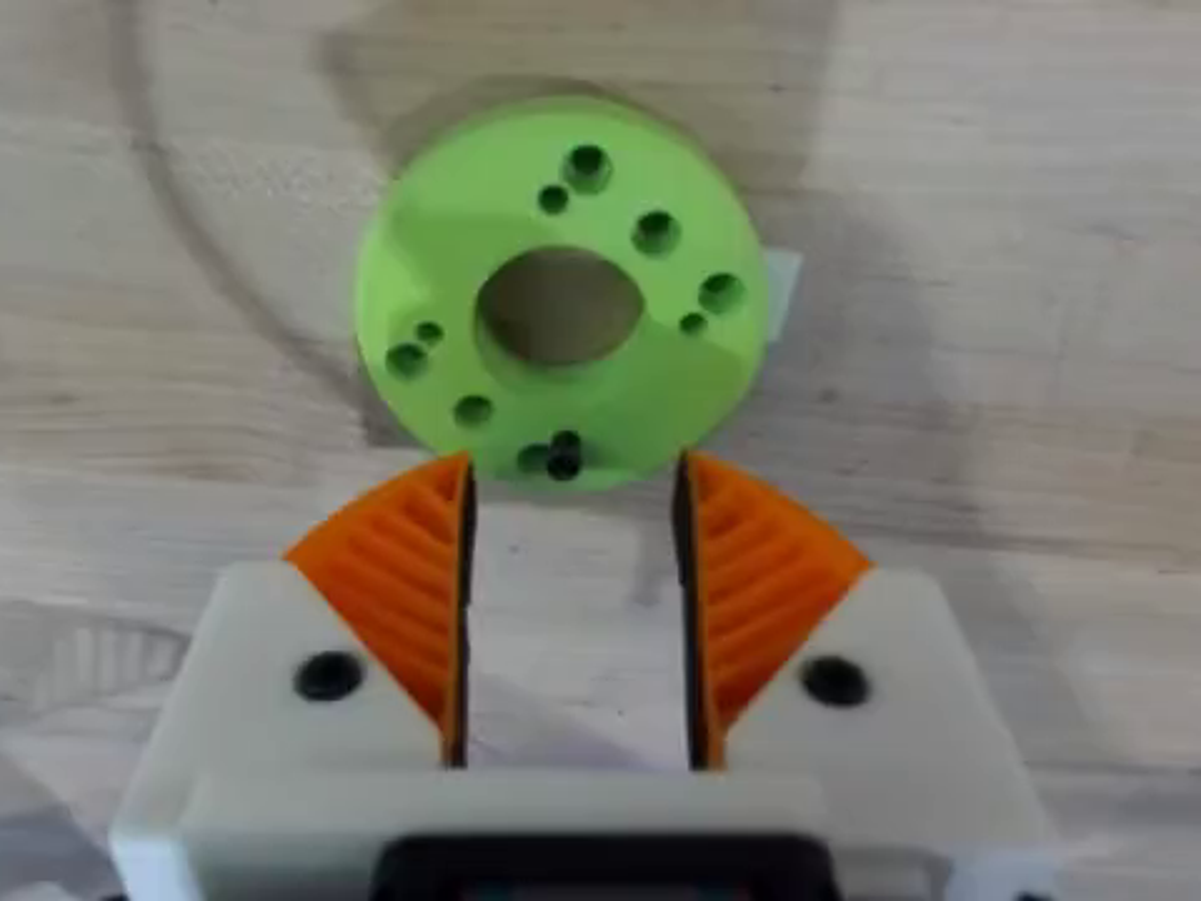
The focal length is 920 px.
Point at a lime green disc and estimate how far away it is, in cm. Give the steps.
Pixel: (561, 173)
Edges: (359, 294), (764, 294)
Size in pixels = 764 − 359 = 405 px
Physical size ≈ 8.5 cm
Depth = focal length × physical size / size in pixels = 920 × 8.5 / 405 = 19.3 cm
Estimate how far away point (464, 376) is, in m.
0.202
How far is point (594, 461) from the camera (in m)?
0.214
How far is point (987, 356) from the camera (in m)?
0.222
